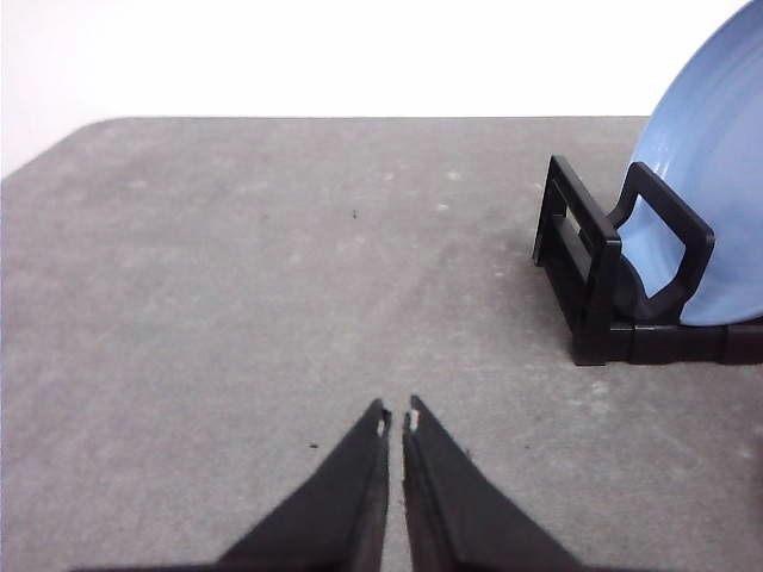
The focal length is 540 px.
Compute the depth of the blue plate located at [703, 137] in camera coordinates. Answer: 359 millimeters
